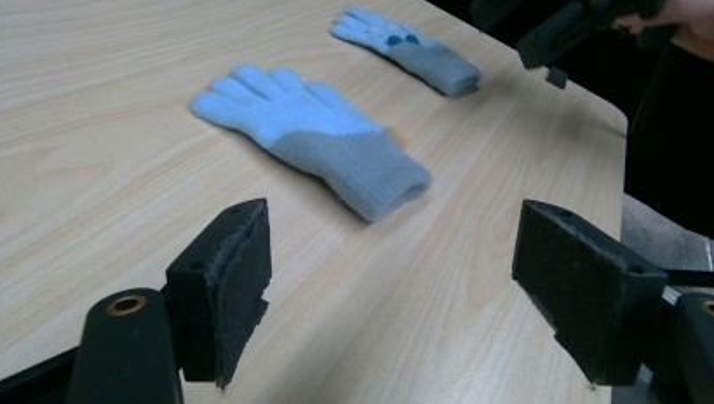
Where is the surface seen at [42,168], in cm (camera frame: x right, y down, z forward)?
(-13.0, -1.4, 15.7)

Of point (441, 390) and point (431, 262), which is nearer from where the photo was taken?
point (441, 390)

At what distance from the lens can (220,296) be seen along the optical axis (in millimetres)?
68

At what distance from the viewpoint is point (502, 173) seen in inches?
9.95

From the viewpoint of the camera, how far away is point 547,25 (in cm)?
22.0

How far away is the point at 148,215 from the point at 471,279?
0.485ft

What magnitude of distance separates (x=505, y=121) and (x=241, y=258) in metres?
0.28

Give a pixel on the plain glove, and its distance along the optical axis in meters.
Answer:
(317, 143), 0.188 meters

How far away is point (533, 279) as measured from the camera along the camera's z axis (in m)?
0.09

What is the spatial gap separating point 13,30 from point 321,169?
0.19 metres

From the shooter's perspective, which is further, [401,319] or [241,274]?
[401,319]

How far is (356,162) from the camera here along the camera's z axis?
7.31 inches

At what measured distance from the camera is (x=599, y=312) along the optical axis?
0.237 ft

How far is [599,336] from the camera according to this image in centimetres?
7.2

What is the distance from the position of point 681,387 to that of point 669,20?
0.30 meters

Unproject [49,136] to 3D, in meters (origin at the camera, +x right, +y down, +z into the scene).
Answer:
(-0.137, -0.029, 0.168)

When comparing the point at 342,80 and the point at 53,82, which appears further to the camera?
the point at 342,80

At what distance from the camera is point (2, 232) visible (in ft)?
0.45
